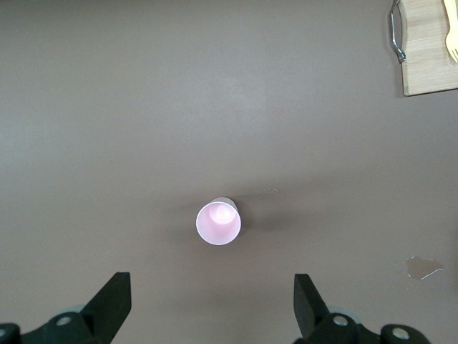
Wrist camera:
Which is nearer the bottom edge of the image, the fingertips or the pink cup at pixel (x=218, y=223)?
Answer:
The fingertips are closer to the bottom edge than the pink cup at pixel (x=218, y=223).
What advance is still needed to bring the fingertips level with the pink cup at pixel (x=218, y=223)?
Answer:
I'd say 38.0 centimetres.
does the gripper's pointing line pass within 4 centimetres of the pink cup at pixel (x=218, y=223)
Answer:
No
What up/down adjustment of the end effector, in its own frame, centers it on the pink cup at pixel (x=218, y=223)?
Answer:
Move 6.8 centimetres down.
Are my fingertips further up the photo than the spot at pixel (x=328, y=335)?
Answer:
Yes.
